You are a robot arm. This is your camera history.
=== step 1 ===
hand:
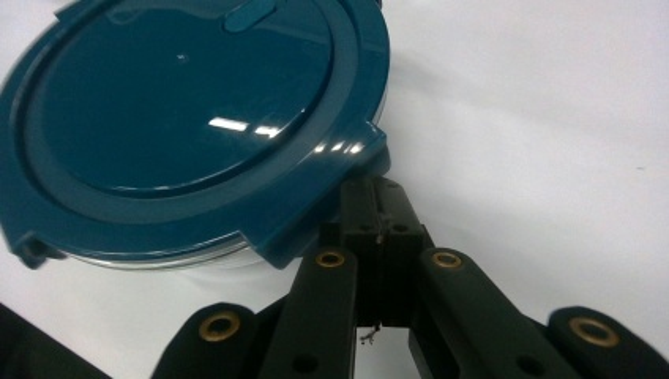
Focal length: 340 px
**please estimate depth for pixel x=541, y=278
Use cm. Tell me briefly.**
Around 14.2 centimeters.

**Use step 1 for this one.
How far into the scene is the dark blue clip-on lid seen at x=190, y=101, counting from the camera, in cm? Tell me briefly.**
It's 10.0 centimeters away.

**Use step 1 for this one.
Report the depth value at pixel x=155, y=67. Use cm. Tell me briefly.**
I'd estimate 11.0 centimeters.

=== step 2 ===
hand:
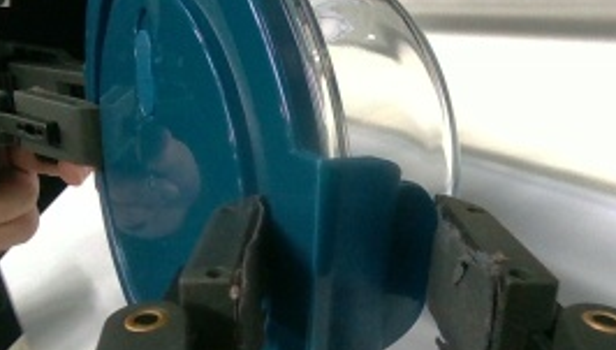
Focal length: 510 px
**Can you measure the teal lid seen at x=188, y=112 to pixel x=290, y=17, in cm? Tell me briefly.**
approx 4.3 centimeters

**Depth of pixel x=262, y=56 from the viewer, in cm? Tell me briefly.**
Somewhere near 9.1 centimeters.

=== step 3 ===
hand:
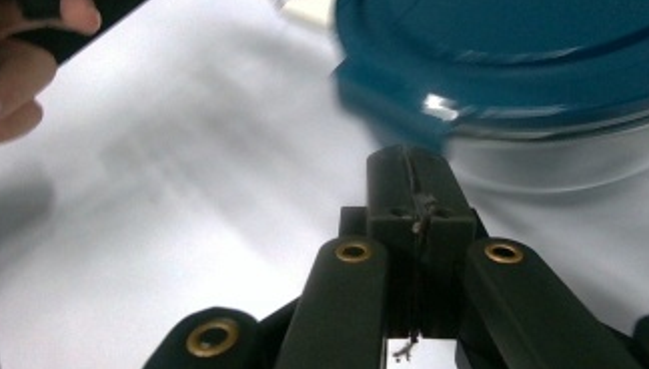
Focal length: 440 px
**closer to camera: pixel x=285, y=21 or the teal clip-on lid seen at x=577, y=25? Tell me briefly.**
I'd say the teal clip-on lid seen at x=577, y=25.

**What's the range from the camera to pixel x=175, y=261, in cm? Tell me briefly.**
I'd estimate 24.2 centimeters.

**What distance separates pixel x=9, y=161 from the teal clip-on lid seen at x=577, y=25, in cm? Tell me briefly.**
Roughly 42.8 centimeters in a straight line.

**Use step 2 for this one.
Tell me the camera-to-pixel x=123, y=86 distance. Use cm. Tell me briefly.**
I'd estimate 17.2 centimeters.

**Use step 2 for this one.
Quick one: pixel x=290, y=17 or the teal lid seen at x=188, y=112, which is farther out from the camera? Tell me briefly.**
The teal lid seen at x=188, y=112 is more distant.

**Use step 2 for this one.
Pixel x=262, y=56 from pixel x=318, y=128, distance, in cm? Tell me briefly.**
Somewhere around 1.6 centimeters.

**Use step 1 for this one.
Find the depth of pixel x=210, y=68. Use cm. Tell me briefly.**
About 10.5 centimeters.

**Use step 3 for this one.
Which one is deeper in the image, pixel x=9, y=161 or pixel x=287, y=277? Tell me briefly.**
Looks like pixel x=9, y=161.

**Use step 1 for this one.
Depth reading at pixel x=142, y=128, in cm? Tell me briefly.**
Depth: 9.8 centimeters.

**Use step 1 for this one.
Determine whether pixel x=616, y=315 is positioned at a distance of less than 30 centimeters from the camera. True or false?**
true

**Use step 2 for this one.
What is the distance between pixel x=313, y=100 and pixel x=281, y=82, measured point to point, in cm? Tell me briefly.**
Around 0.6 centimeters.

